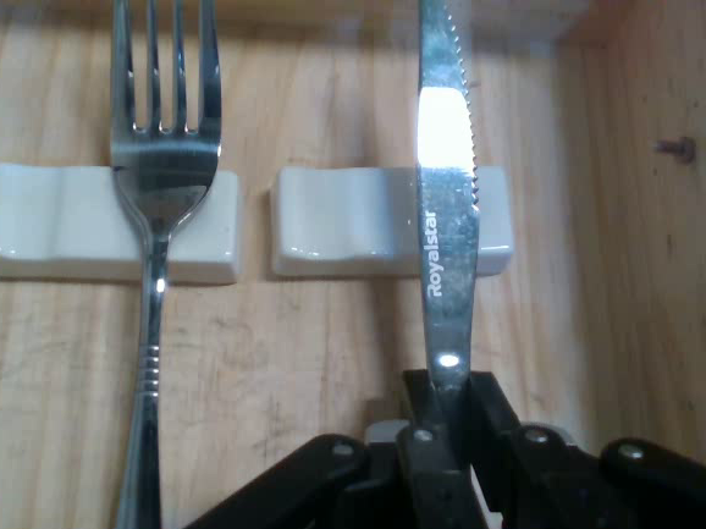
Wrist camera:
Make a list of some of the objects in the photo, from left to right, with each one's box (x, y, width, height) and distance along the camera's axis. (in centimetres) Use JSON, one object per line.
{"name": "metal screw", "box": [332, 441, 22, 16], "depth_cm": 13.7}
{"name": "metal screw", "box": [525, 428, 23, 15], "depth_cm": 14.0}
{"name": "metal screw", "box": [618, 443, 26, 18], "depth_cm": 13.6}
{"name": "metal screw", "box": [655, 137, 41, 27], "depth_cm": 22.0}

